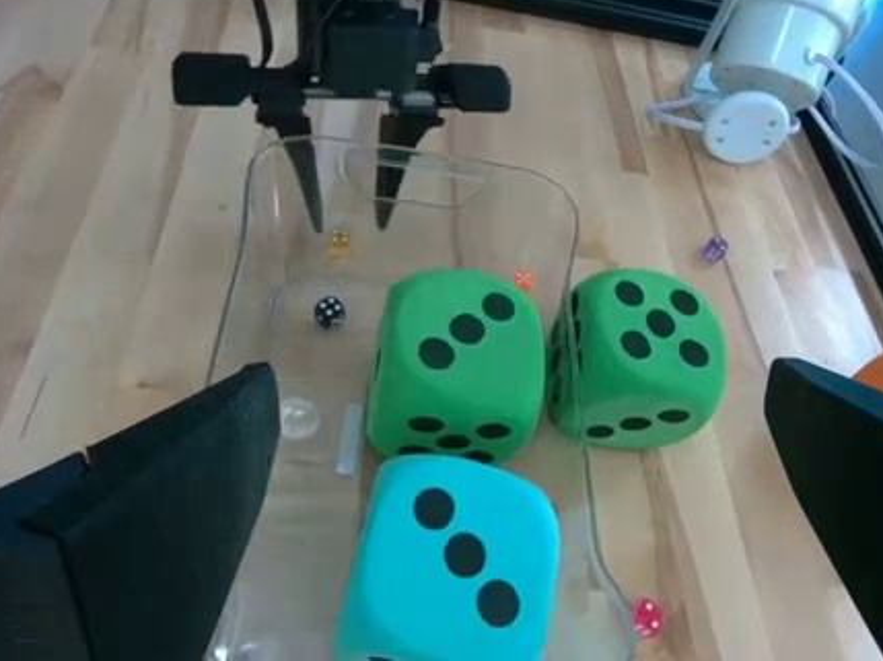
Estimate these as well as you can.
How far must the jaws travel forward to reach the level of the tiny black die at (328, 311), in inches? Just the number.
10.4
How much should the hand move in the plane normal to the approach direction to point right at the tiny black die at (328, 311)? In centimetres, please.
left: 9.7; down: 9.3
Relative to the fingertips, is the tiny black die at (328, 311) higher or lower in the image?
higher
